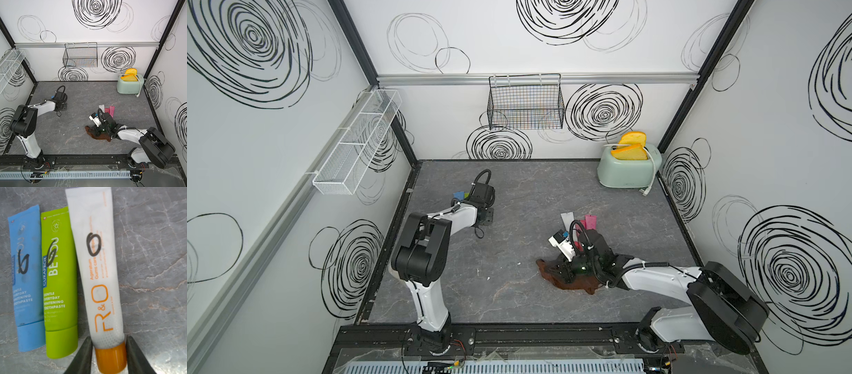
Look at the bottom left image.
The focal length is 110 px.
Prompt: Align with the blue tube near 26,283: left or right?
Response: left

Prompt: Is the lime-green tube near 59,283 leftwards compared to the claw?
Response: yes

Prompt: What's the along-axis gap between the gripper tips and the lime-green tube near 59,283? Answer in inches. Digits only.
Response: 1.0

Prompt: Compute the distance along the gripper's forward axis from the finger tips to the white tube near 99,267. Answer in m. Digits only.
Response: 0.021

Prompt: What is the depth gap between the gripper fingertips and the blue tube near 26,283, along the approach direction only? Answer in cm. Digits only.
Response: 3.1

